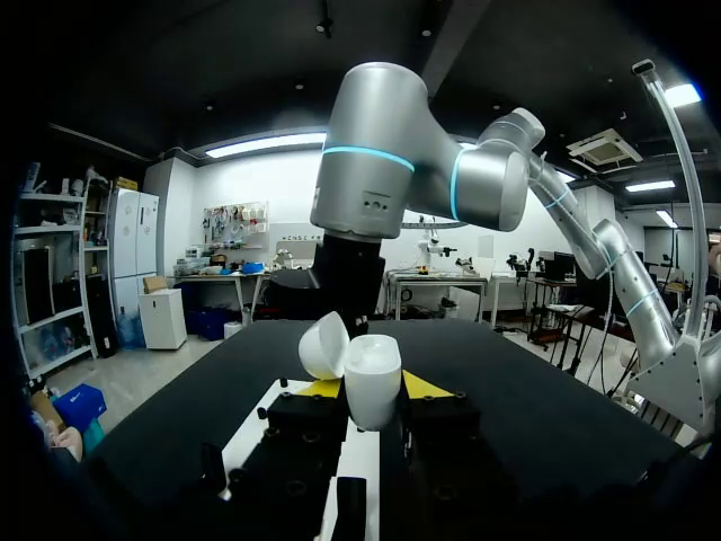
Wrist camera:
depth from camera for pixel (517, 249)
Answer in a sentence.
The distance between the lens and pixel (517, 249) is 10.5 ft.
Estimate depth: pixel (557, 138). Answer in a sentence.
The distance between the lens and pixel (557, 138) is 8.2 ft.
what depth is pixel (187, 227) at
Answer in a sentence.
The camera is separated from pixel (187, 227) by 9.0 ft.
